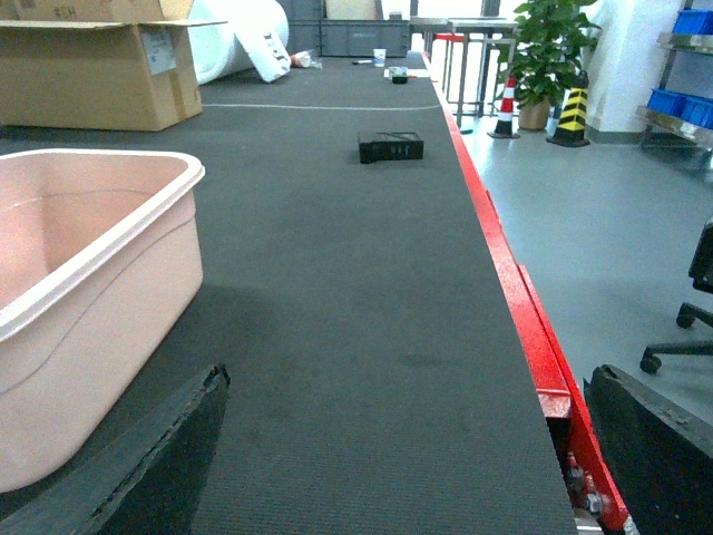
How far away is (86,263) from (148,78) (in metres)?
1.01

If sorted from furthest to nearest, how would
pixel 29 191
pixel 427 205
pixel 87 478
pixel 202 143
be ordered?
pixel 202 143, pixel 427 205, pixel 29 191, pixel 87 478

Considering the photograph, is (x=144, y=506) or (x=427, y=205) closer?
(x=144, y=506)

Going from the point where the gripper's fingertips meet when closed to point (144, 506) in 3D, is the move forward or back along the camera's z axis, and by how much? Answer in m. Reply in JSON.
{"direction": "back", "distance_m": 0.027}

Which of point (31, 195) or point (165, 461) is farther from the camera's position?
point (31, 195)

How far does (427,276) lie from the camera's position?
1.786ft

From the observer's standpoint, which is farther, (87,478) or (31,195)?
(31,195)

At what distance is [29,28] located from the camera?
0.99 m

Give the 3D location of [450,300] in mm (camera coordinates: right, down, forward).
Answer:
(98, 25, 502)

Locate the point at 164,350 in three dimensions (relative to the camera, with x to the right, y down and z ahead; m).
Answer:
(-0.189, 0.069, 0.426)

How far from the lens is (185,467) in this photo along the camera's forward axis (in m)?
0.09

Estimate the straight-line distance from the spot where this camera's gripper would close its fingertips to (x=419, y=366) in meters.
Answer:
0.32

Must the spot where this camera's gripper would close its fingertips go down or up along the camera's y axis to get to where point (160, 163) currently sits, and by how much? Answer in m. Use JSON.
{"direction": "up", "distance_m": 0.143}

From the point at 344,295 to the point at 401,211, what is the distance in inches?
10.26

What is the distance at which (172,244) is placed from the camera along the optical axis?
16.31 inches

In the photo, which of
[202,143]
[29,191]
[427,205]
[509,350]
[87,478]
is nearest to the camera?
[87,478]

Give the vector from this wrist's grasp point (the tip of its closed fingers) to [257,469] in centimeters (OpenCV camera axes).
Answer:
(-8.4, 11.4, 21.8)

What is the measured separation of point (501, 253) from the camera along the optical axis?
0.60m

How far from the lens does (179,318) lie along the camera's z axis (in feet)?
1.54

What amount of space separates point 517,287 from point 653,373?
133.8cm

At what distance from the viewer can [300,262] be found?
0.58 meters

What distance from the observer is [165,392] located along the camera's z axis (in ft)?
1.25

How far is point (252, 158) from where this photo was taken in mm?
963

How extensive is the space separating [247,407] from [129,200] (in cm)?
27.8

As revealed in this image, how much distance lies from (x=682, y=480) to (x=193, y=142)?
1.16m

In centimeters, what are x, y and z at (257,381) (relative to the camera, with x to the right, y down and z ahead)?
(-9.2, 9.1, 39.3)

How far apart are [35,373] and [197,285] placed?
22.6 cm
